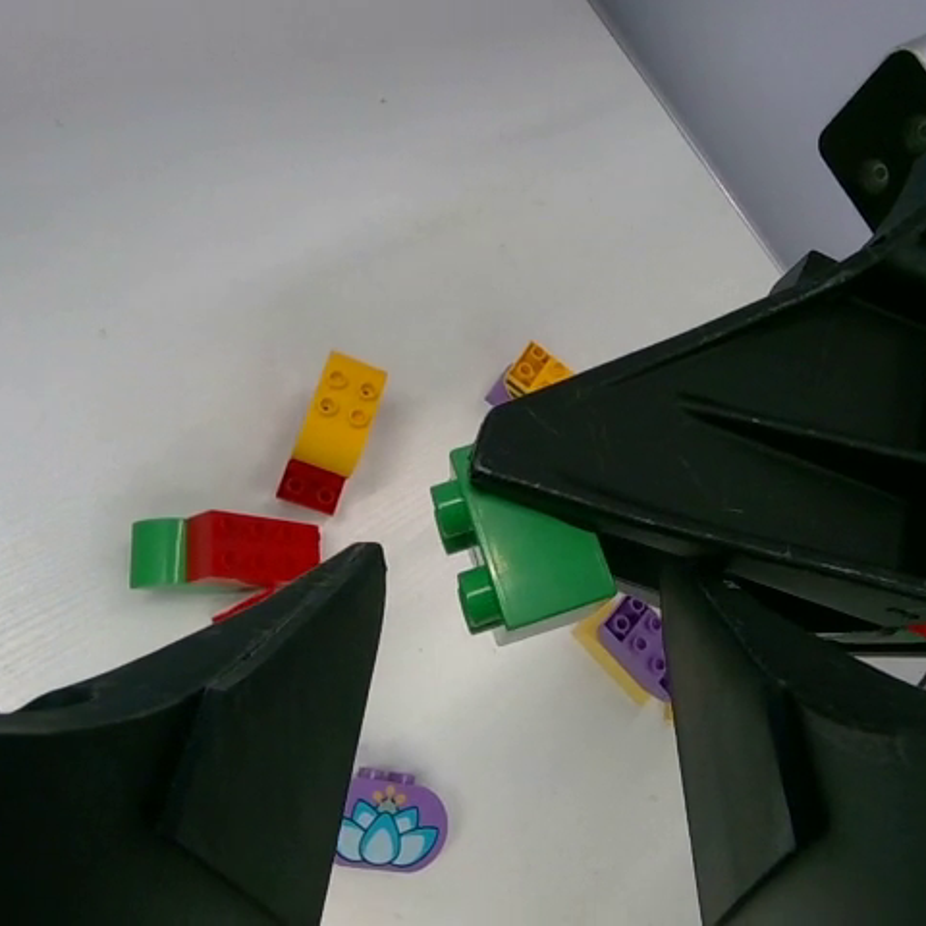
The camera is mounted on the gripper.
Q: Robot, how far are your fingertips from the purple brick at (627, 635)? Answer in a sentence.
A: The gap between the jaw tips and the purple brick at (627, 635) is about 29.0 cm.
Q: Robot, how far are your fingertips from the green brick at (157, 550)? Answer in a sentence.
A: The gap between the jaw tips and the green brick at (157, 550) is about 26.2 cm.
